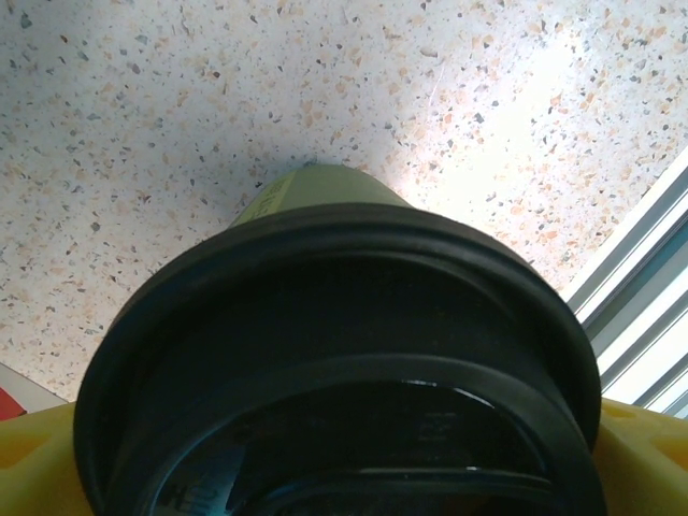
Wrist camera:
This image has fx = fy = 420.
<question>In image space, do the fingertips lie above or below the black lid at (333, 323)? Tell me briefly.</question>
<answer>The fingertips appear below the black lid at (333, 323) in the 2D image.</answer>
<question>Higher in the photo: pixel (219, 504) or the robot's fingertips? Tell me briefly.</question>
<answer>In the photo, the robot's fingertips appear higher than pixel (219, 504).</answer>
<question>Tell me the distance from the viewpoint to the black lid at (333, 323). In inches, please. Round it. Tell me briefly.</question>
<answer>The depth is 2 inches.</answer>
